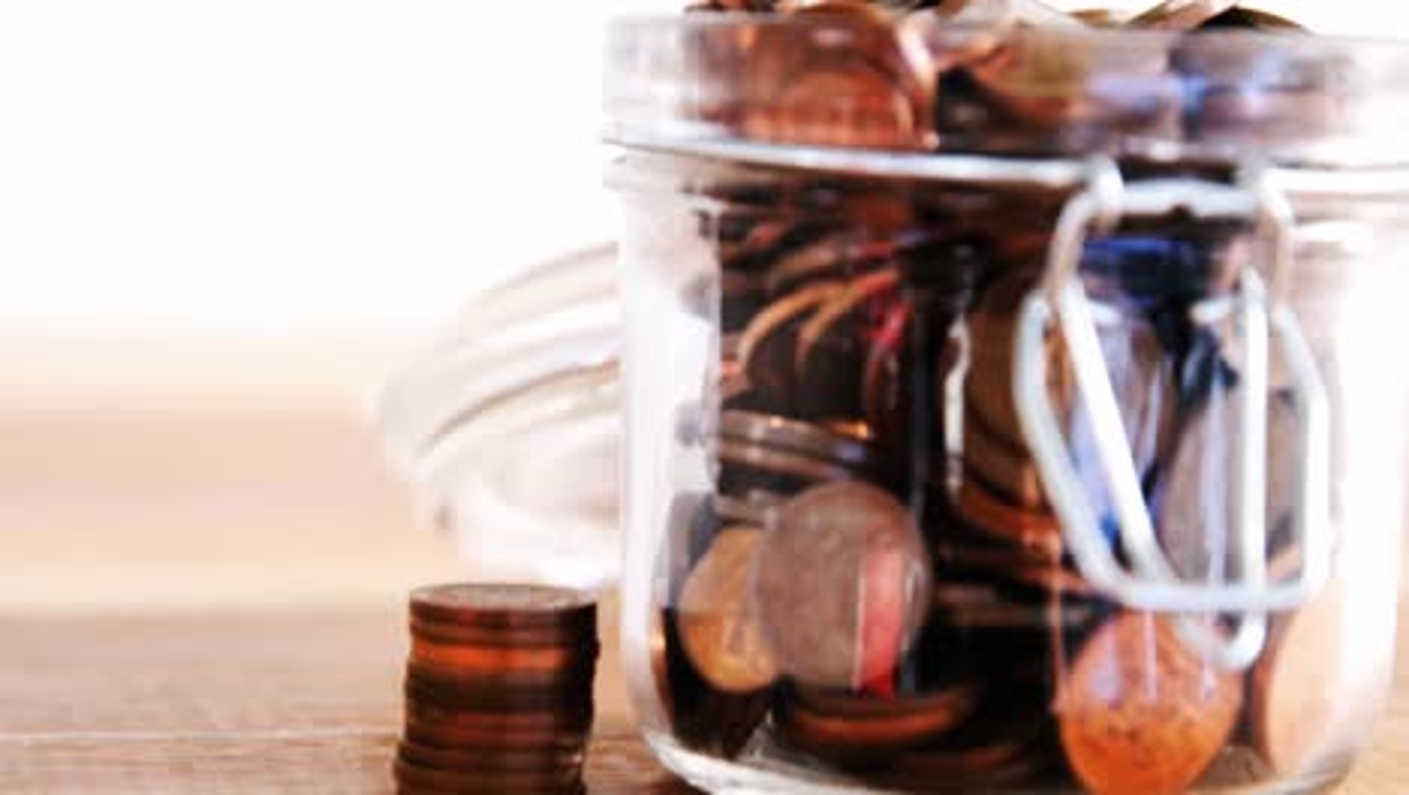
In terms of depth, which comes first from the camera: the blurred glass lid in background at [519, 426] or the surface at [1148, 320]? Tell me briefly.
The surface at [1148, 320] is nearer the lens.
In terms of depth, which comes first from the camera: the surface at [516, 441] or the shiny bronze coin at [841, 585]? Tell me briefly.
The shiny bronze coin at [841, 585] is nearer the lens.
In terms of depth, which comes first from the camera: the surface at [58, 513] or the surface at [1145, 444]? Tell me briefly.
The surface at [1145, 444] is nearer the lens.
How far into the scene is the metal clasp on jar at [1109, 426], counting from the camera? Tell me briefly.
58.2 cm from the camera.
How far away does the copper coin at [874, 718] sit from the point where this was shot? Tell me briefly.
Estimated at 59.7 cm.
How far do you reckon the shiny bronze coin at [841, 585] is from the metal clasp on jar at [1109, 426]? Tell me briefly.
Roughly 4.0 cm in a straight line.
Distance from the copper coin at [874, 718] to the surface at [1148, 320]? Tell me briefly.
6.0 cm
